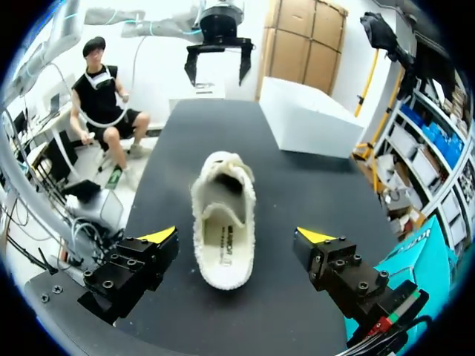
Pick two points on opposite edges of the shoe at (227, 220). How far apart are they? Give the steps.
Physical span ≈ 7.7 cm
Endpoints: (194, 220), (254, 220)
Span in the image = 254 - 194 = 60 px
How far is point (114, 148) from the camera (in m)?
0.909
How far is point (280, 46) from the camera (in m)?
0.992
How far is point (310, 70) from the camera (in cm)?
114.2
